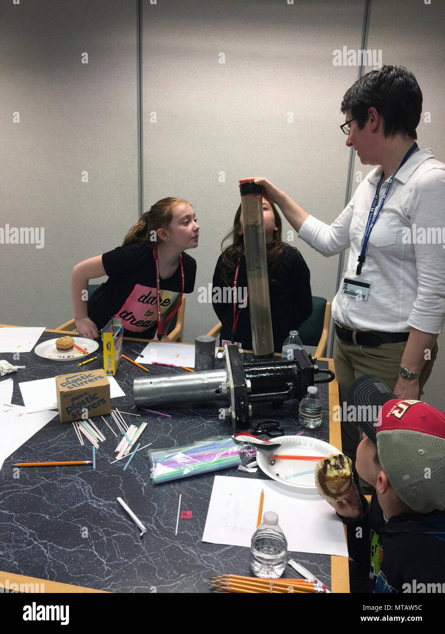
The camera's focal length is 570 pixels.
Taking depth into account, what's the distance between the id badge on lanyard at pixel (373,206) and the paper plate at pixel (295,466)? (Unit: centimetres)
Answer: 84.9 centimetres
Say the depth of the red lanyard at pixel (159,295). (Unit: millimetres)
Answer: 2181 millimetres
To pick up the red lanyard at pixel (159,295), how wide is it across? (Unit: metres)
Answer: 0.099 metres
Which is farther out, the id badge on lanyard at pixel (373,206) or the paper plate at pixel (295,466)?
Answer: the id badge on lanyard
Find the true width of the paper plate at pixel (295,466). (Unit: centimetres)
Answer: 19.0 centimetres
